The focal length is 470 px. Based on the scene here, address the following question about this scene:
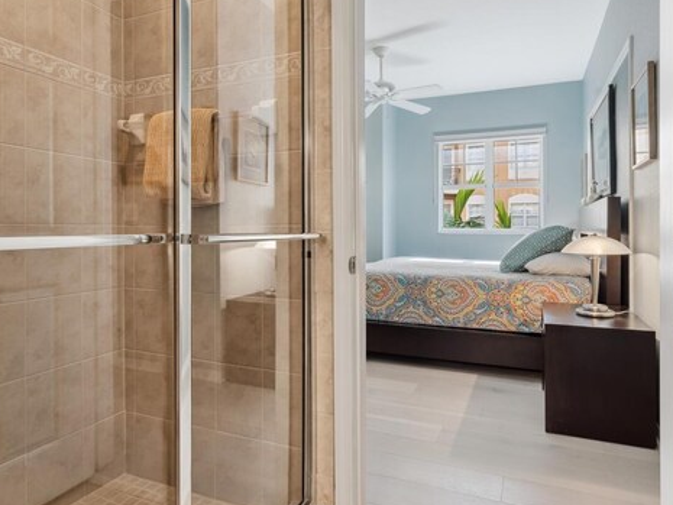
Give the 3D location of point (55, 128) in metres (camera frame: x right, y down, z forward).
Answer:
(-0.63, -0.28, 1.07)

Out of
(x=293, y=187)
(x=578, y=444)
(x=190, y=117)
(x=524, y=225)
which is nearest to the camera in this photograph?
(x=190, y=117)

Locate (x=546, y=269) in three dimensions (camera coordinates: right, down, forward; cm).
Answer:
(143, 12, 319)

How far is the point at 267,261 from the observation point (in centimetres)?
133

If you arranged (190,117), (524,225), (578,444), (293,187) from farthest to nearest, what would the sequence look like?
(524,225) → (578,444) → (293,187) → (190,117)

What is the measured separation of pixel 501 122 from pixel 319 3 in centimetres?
476

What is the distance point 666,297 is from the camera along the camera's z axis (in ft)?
3.65

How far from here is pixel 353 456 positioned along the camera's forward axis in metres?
1.46

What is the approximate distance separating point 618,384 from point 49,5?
249cm

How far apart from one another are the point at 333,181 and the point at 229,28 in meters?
0.49

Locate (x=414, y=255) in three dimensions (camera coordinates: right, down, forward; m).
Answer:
(1.03, 0.03, 6.16)

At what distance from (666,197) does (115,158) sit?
1302 millimetres

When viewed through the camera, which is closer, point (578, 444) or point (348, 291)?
point (348, 291)

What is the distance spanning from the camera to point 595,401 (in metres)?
2.17

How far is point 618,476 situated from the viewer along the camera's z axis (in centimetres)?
185

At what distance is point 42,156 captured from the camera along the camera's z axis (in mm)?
1056

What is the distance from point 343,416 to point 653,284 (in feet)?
5.81

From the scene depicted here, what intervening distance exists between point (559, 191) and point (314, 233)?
4.87 m

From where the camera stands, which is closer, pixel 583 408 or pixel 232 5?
pixel 232 5

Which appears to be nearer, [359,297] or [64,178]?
[64,178]

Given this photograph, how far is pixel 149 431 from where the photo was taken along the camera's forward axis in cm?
110

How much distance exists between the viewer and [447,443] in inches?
84.4

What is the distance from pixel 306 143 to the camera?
4.71 ft
